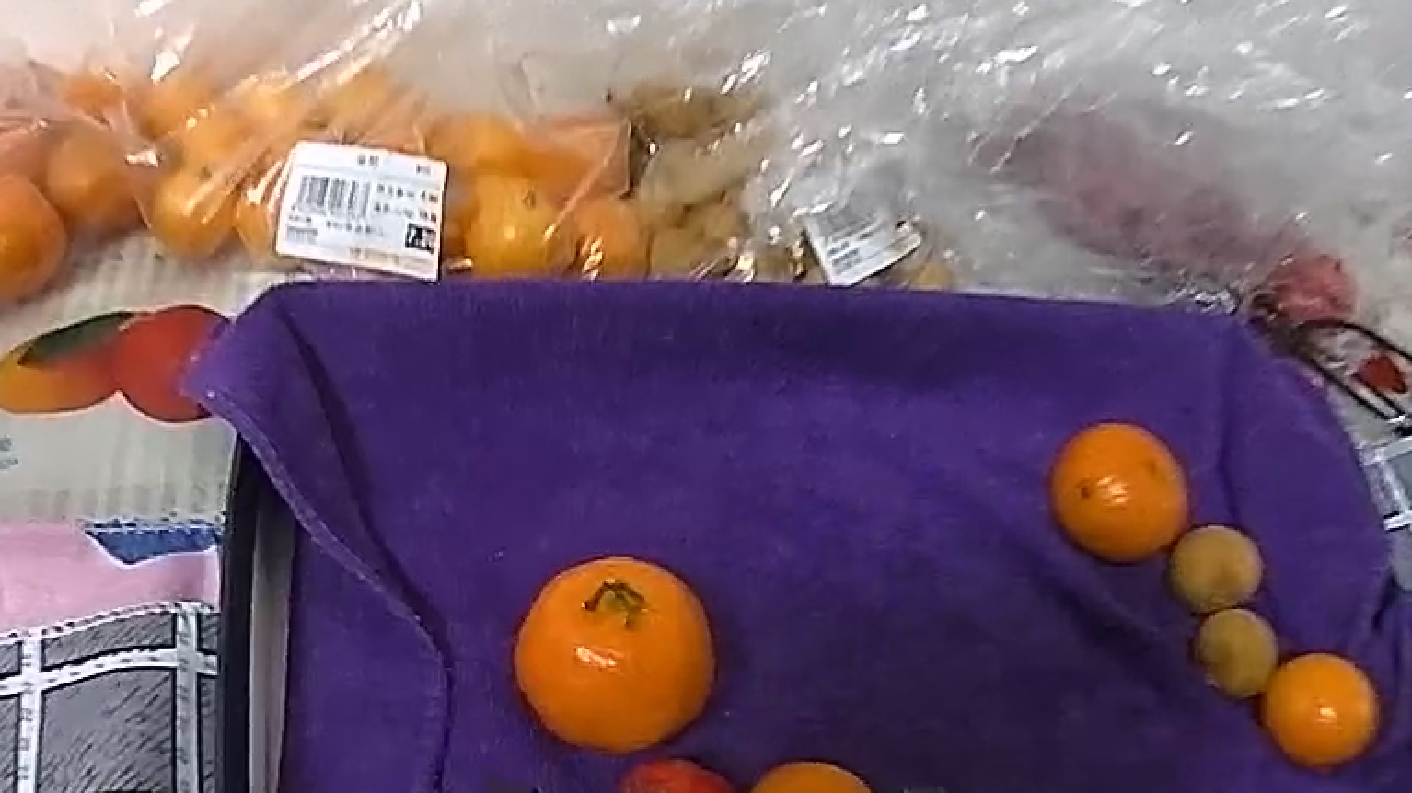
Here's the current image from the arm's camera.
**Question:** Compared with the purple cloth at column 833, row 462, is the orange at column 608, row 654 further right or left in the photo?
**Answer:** left

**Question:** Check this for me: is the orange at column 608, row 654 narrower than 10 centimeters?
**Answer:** Yes.

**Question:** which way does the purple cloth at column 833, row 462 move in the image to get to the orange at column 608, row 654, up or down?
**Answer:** down

